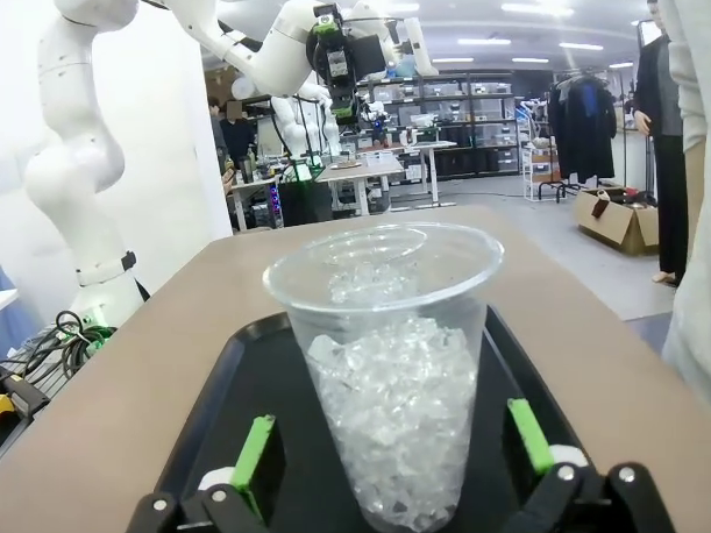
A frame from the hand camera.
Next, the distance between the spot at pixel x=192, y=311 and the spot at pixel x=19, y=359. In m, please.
0.54 metres.
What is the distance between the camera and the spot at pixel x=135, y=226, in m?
1.75 metres.
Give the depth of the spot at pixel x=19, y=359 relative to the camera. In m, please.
0.70 metres.
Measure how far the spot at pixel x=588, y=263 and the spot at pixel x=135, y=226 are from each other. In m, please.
2.83 metres.
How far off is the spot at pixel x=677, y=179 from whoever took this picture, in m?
1.79 metres.
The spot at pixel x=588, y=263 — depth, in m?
2.72 metres.
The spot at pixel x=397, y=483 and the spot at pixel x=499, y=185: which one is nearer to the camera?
The spot at pixel x=397, y=483.
